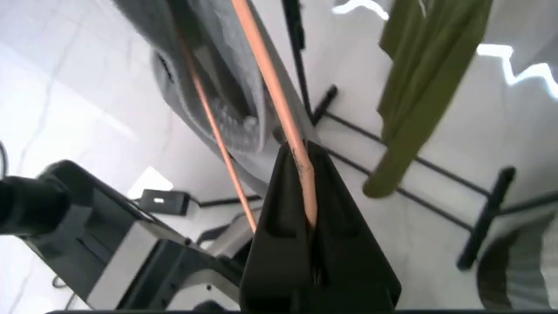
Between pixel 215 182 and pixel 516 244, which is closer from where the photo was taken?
pixel 516 244

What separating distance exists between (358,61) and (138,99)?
107.9 cm

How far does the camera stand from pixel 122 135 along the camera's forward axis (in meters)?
1.349

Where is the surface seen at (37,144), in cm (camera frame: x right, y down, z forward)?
(-125.7, -5.8, 145.0)

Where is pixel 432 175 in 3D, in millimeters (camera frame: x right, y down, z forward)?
(579, 75, 1036)

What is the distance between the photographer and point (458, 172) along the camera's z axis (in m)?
1.029

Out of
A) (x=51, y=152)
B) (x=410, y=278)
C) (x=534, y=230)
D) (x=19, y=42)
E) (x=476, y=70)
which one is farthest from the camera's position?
(x=19, y=42)

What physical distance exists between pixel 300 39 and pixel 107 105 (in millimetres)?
1146

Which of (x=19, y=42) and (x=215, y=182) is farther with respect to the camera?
(x=19, y=42)

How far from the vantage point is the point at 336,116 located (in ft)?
3.943

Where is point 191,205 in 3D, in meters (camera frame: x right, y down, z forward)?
(-0.357, 0.208, 1.173)

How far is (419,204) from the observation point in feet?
3.324

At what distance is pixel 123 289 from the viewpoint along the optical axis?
408 mm

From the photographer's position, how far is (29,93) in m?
1.571

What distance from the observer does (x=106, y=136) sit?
1369 millimetres

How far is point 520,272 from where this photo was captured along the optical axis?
68.0 centimetres

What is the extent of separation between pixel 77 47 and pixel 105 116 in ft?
1.804

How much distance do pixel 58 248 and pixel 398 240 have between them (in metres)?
0.971

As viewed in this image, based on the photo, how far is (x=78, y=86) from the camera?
1508 millimetres

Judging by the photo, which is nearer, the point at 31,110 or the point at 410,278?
the point at 410,278

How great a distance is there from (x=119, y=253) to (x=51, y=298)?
1.133 metres

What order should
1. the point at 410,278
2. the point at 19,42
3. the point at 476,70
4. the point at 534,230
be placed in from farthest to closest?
the point at 19,42 > the point at 476,70 > the point at 410,278 > the point at 534,230

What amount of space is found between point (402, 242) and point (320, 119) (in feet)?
1.882
